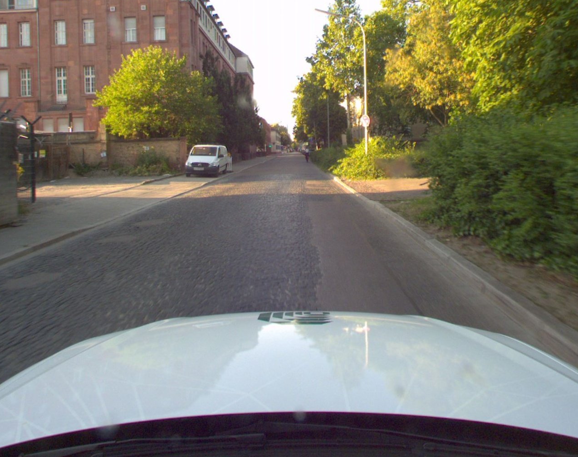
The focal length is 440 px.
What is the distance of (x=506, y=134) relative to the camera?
20.6 feet

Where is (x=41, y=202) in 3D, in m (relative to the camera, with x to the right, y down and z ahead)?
(-7.56, -0.83, 13.52)

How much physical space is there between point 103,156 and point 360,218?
75.3 feet

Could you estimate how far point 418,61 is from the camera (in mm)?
26958

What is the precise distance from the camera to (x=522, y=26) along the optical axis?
33.1 ft

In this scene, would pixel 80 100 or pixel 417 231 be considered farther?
pixel 80 100

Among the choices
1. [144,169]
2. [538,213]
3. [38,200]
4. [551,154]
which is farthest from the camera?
[144,169]

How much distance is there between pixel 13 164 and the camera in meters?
9.17

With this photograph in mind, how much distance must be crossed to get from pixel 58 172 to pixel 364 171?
18402mm

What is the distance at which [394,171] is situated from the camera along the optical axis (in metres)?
20.5

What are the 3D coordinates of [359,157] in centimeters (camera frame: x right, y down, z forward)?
(347, -351, 2154)

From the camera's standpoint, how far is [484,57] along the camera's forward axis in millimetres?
11262

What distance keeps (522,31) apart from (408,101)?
19508mm

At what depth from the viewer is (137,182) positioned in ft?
72.3

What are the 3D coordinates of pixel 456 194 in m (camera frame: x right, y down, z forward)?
(2.91, -0.60, 7.72)

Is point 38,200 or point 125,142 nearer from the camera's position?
point 38,200

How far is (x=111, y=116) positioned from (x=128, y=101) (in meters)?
1.54

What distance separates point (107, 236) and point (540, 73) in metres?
9.43

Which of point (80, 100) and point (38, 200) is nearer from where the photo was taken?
point (38, 200)

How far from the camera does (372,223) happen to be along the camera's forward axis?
28.2 ft

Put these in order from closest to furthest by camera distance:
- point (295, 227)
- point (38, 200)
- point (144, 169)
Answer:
point (295, 227) < point (38, 200) < point (144, 169)

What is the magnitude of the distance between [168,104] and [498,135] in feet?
80.2

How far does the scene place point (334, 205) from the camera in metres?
11.2
